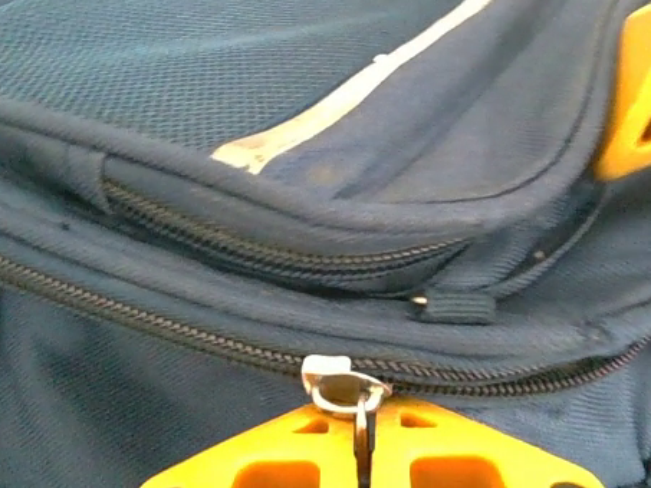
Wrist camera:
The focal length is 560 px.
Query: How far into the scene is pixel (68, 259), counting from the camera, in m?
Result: 0.096 m, roughly.
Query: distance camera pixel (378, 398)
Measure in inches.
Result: Somewhere near 3.3 in.
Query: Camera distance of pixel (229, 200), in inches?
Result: Maybe 3.6 in.
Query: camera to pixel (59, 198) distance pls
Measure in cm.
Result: Roughly 10.2 cm from the viewpoint.
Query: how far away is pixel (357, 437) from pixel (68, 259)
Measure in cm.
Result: Around 5.7 cm, point to point.
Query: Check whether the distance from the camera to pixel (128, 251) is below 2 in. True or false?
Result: False.
